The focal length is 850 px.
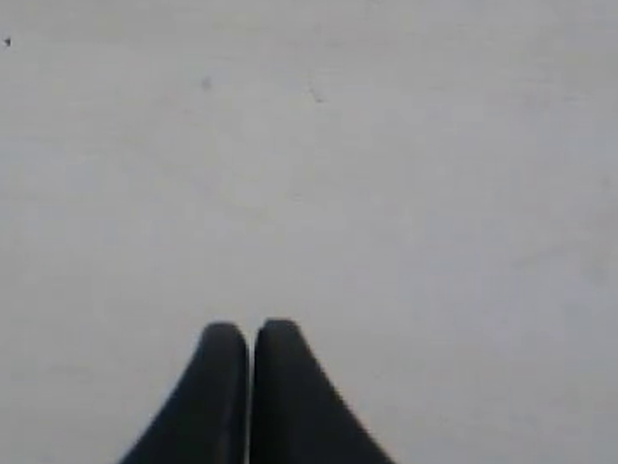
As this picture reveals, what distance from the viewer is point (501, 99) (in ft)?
0.96

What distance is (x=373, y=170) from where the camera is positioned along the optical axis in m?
0.28

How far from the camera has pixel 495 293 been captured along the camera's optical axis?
0.27m

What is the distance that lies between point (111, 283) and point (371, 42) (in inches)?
4.86

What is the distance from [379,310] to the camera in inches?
10.46

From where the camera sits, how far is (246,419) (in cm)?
9.5

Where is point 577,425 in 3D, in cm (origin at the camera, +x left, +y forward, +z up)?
(-7.5, 25.3, -5.4)

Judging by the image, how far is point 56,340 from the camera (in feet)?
0.86

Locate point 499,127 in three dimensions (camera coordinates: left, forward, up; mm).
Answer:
(-64, 288, 35)

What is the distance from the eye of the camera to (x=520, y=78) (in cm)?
29.5

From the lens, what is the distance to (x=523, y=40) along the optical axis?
0.30 metres

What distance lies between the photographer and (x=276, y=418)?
0.09 meters

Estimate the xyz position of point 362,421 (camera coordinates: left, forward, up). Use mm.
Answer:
(-15, 254, -54)

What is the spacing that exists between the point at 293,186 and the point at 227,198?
2.2cm

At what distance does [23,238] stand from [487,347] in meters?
0.15

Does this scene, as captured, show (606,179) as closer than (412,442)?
No

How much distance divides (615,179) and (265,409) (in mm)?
215

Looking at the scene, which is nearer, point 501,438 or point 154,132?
point 501,438

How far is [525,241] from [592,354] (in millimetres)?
38
